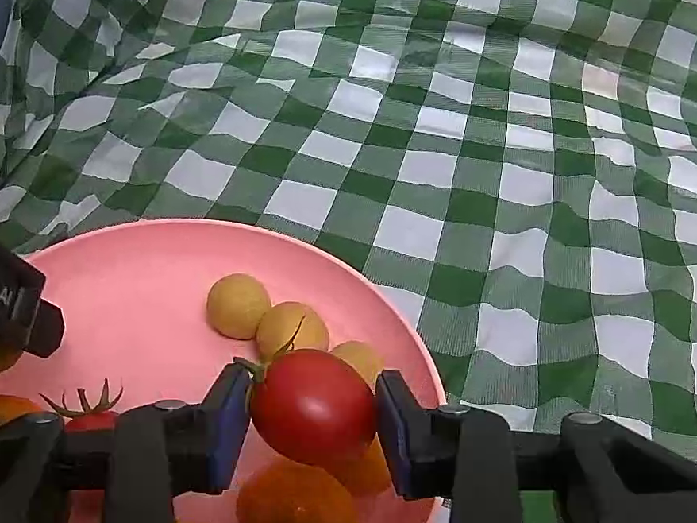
Query: Should the pink plate at <129, 288> be moved right or left so that it lands in the horizontal middle of the photo?
Result: right
Query: The checked cloth at <565, 20> is fixed. To meet it, should the pink plate at <129, 288> go farther from the camera or closer to the camera? Reply with one of those two words.
Result: farther
Query: Going by the photo, to move the checked cloth at <565, 20> to where the tomato at <313, 411> is, would you go right or left?
Result: left
Query: Would a robot that picked up the pink plate at <129, 288> and carried it to the tomato at <313, 411> need to move it farther from the camera or closer to the camera?
Result: closer
Query: To be placed on the pink plate at <129, 288>, does the checked cloth at <565, 20> have to go down or up in the frame?
Result: down
